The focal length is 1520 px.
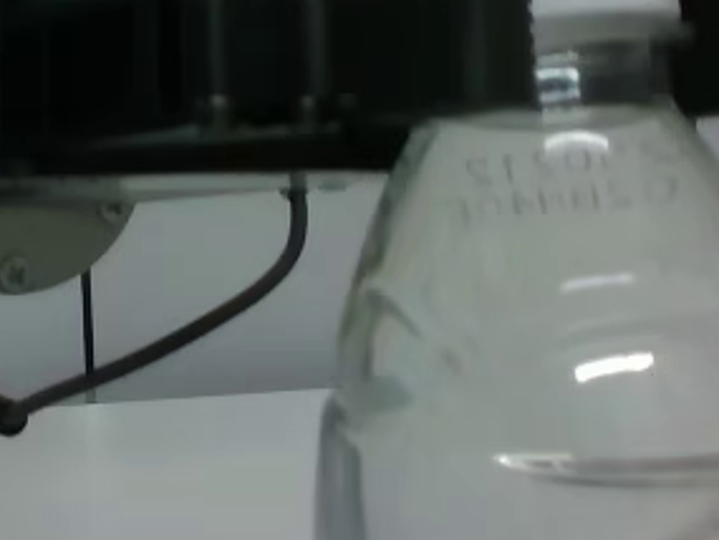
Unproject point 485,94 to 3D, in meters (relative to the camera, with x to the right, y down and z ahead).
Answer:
(0.008, -0.011, 0.097)

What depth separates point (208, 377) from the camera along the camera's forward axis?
751 millimetres

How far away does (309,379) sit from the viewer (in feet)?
2.498

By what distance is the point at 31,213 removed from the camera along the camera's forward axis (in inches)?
8.48

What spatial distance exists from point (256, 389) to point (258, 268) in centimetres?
6.2

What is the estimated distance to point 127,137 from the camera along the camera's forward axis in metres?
0.116

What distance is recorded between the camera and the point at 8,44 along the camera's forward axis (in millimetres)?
126

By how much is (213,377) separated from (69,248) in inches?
20.94

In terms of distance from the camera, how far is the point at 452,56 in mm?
97

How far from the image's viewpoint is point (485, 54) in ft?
0.319

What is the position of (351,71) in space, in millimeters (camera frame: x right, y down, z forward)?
(0, -14, 106)

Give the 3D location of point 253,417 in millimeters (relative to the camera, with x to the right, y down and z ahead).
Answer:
(-49, 68, 705)

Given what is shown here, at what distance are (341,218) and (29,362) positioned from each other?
0.545 feet

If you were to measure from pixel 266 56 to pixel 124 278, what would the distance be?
0.628 meters

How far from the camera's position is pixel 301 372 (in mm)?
759

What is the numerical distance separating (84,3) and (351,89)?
0.99 inches

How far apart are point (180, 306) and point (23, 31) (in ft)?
2.021

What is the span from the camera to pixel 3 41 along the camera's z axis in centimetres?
12.6
